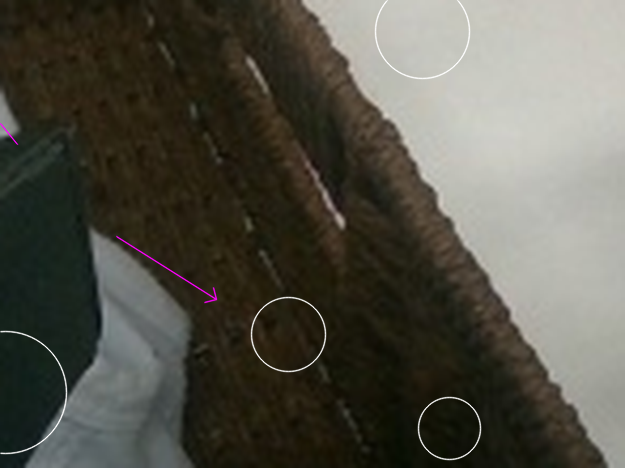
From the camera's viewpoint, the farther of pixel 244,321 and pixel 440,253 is pixel 244,321.
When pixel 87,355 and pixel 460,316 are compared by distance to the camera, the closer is pixel 87,355.
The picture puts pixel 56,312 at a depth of 8.7 cm.
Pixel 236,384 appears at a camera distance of 25.3 cm.
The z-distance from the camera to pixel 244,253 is 27.8 cm.
